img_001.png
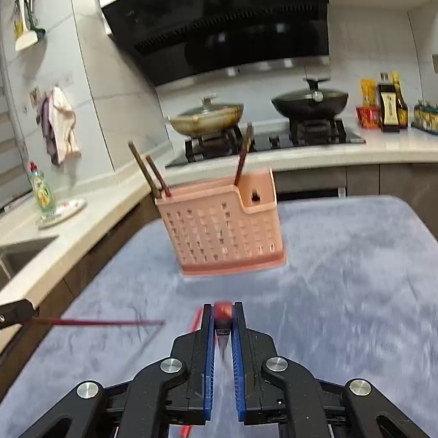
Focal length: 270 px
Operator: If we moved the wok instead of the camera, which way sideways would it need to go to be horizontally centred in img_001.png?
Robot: left
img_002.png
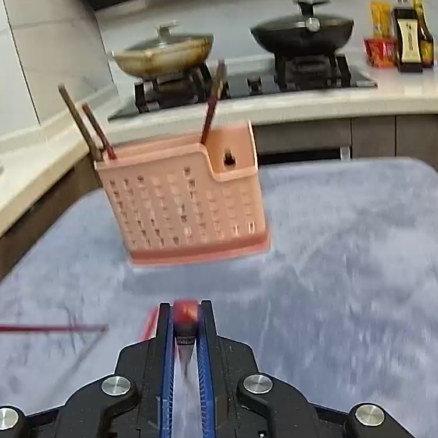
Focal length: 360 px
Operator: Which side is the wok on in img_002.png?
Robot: right
